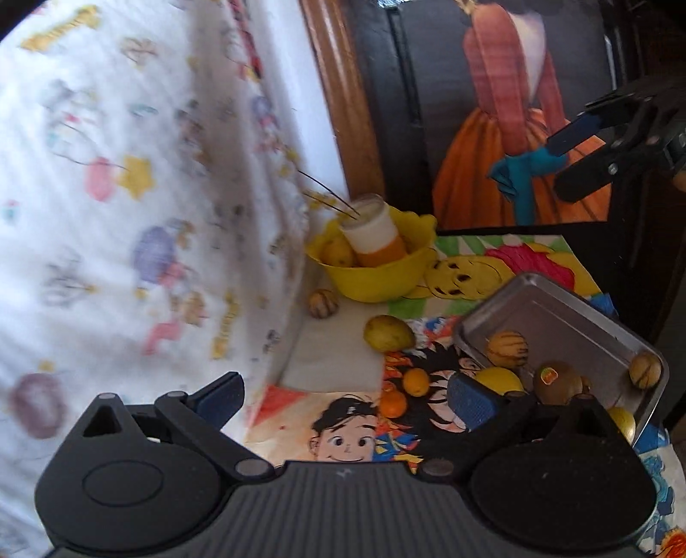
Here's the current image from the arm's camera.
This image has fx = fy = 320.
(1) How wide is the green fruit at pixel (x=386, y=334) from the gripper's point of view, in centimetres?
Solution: Something like 6.7 cm.
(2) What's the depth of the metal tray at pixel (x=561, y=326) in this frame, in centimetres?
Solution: Maybe 38.2 cm.
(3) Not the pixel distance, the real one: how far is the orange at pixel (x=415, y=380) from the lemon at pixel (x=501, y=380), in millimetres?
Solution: I'd say 103 mm.
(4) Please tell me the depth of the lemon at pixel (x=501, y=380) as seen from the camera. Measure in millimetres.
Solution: Roughly 304 mm.
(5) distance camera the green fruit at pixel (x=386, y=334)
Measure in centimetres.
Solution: That's 41.5 cm.
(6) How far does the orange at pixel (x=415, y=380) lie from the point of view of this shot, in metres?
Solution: Its depth is about 0.363 m.
